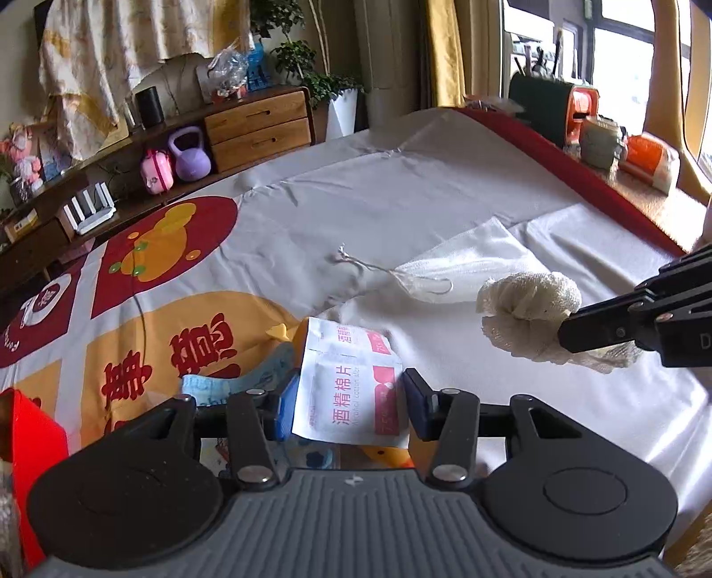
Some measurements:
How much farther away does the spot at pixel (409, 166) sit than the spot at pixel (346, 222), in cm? about 10.1 centimetres
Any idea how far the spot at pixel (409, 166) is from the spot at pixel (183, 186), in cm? about 135.7 centimetres
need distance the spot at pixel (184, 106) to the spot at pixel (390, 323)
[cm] about 183.8 centimetres
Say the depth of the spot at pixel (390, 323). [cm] about 24.4 centimetres
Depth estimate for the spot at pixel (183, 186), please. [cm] about 141.0 centimetres
